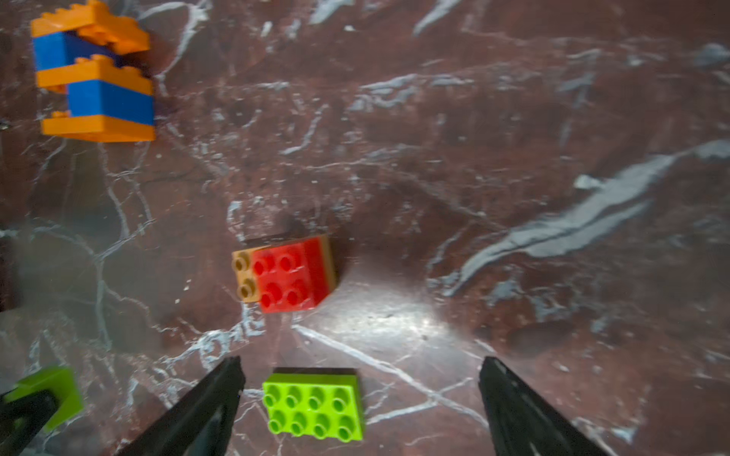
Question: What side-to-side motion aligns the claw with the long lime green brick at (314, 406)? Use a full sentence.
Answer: The left-right offset of the long lime green brick at (314, 406) with respect to the end effector is 2.8 cm to the left.

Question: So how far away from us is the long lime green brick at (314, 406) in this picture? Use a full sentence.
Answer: The long lime green brick at (314, 406) sits 15.5 cm from the camera.

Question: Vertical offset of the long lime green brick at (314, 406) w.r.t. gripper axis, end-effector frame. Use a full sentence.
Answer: The up/down offset of the long lime green brick at (314, 406) from the tool axis, in the tool frame, is 7.3 cm down.

